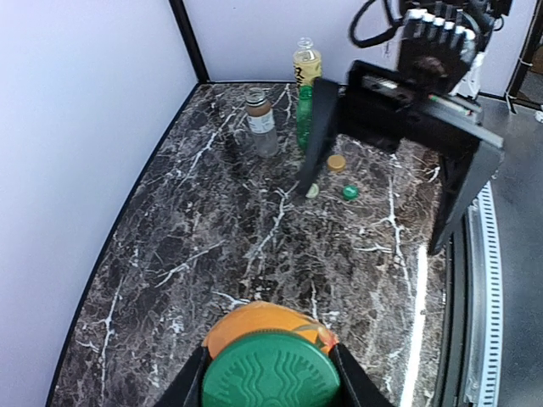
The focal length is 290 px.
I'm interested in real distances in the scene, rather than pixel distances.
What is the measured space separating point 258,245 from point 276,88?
1.613 ft

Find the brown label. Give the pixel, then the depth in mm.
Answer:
(259, 108), 546 mm

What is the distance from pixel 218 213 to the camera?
60.1cm

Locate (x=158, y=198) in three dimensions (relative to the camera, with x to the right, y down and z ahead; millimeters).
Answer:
(-249, -13, 653)

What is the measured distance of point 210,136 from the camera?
737 mm

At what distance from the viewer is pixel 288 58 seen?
0.818 m

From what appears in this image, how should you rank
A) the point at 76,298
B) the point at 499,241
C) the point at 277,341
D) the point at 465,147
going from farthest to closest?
the point at 76,298, the point at 499,241, the point at 465,147, the point at 277,341

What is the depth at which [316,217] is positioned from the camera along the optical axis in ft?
1.828

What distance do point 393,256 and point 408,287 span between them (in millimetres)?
63

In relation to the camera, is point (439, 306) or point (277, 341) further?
point (439, 306)

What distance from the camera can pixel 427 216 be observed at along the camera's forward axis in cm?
51.3

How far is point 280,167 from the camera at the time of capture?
0.640 metres

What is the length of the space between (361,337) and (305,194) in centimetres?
34.0

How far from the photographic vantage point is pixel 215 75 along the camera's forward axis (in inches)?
37.29

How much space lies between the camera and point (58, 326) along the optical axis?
1.612 ft

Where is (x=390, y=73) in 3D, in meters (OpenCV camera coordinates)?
(0.087, -0.091, 0.174)

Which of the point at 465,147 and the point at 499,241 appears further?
the point at 499,241

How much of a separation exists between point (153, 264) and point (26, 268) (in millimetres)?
268
